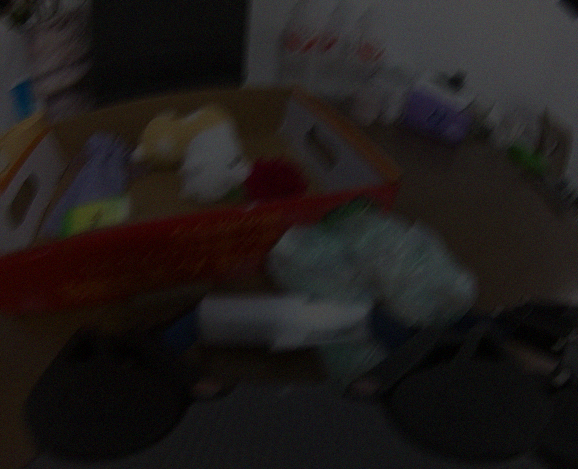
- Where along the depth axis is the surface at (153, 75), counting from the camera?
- 319 millimeters.
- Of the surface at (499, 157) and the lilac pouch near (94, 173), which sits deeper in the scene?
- The surface at (499, 157).
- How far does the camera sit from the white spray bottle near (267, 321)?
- 130 millimeters.
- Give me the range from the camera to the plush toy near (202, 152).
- 217 millimeters.
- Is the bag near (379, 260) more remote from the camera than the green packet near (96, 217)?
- No.
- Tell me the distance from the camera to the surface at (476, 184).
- 341 millimeters.
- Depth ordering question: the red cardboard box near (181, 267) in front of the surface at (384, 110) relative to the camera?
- Yes.
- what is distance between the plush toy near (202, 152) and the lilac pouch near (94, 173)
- 119 millimeters.
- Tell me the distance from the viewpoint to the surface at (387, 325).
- 114 millimeters.
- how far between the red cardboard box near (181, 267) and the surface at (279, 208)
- 70 millimeters.
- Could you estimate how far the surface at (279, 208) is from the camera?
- 143 millimeters.
